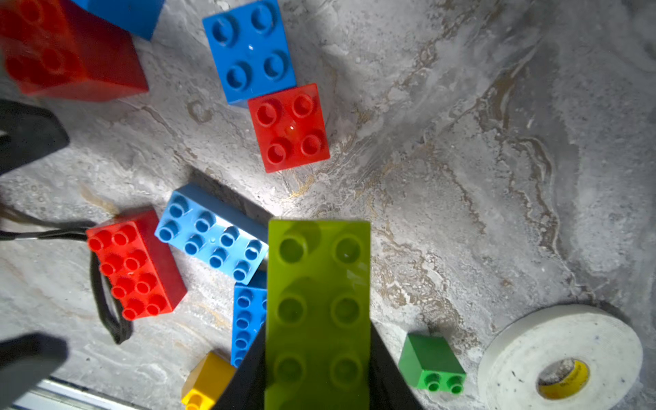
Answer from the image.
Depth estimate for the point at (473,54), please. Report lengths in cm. approx. 13.0 centimeters
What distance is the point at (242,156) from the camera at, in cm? approx. 14.6 centimeters
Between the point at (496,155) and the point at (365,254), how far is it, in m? approx. 0.133 meters
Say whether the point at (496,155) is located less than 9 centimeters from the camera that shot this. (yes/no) no
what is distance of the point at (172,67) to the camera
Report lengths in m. approx. 0.132 meters
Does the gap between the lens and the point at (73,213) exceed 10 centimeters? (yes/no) yes
